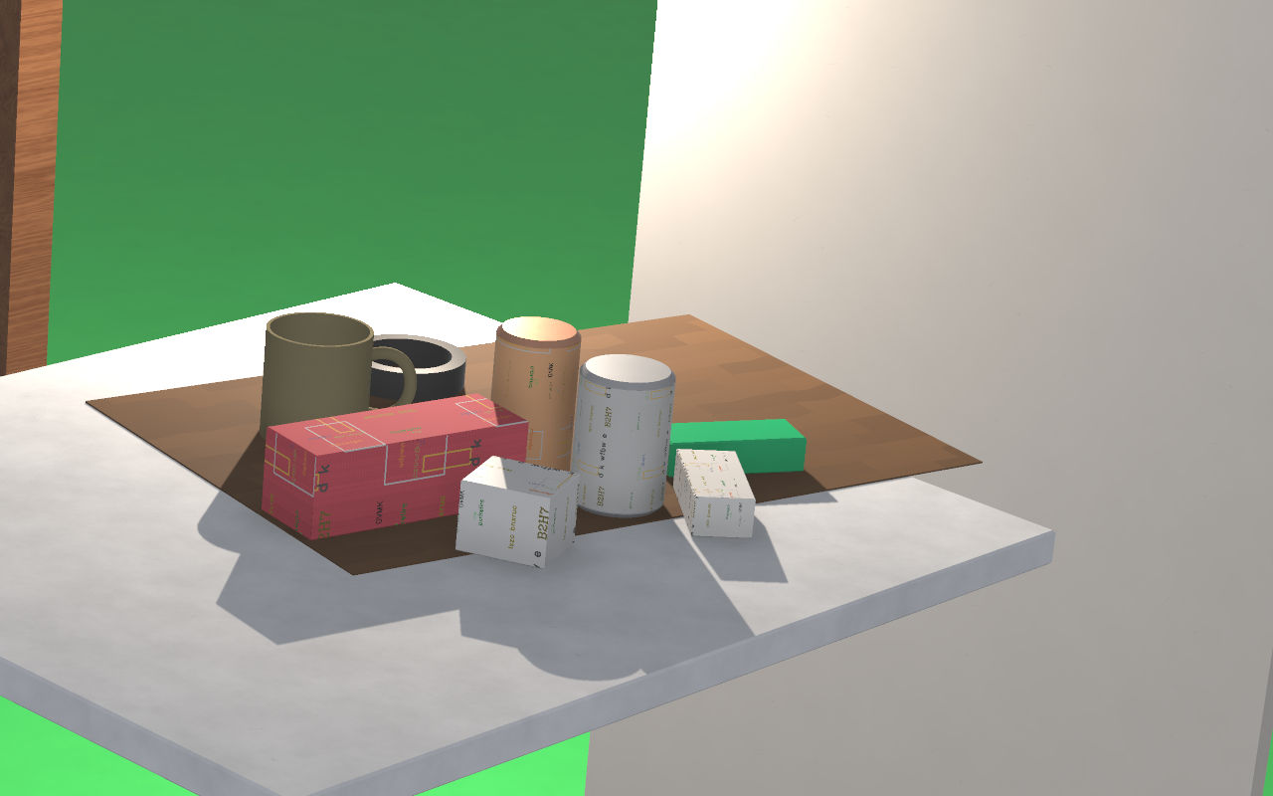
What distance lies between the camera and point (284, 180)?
6.36 meters

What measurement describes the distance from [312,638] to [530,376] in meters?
0.37

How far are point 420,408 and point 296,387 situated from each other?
12.0 centimetres

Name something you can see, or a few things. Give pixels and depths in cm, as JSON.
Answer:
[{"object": "box", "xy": [517, 511], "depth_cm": 307.5}, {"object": "can", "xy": [539, 383], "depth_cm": 320.5}]

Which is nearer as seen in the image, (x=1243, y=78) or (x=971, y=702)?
(x=1243, y=78)

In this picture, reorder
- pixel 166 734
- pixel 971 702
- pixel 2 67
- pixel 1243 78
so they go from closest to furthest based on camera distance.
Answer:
pixel 166 734, pixel 1243 78, pixel 971 702, pixel 2 67

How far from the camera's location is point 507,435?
3.18 m

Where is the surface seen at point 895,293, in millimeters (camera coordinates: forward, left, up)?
(3759, -234, 95)

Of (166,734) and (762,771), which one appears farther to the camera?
(762,771)

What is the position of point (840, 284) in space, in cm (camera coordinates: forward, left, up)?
(380.0, -18.6, 10.4)

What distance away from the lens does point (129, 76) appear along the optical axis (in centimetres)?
684.4

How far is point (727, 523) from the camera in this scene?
10.407ft

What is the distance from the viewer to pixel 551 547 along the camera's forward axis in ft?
10.13

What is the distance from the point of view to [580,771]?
440.2 centimetres

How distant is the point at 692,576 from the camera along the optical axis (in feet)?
10.16

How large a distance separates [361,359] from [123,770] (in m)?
1.16

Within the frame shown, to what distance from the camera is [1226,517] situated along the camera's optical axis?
3561 millimetres

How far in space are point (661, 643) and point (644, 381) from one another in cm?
27.0
